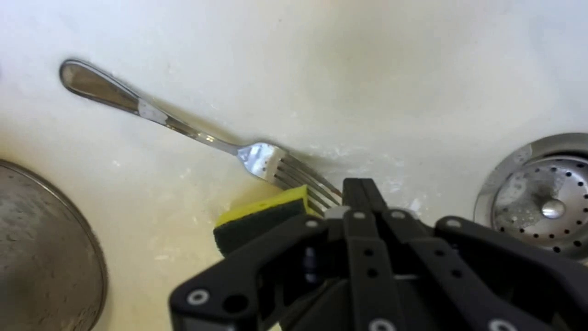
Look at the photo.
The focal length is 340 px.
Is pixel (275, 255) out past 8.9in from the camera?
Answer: no
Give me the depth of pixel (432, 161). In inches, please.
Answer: About 9.0in from the camera.
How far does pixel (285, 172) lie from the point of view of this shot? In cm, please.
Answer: The depth is 23.8cm.
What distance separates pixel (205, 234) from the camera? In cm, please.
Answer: Estimated at 26.1cm.
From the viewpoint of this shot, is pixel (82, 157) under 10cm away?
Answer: no
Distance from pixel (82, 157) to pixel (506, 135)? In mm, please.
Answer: I'd say 298mm.
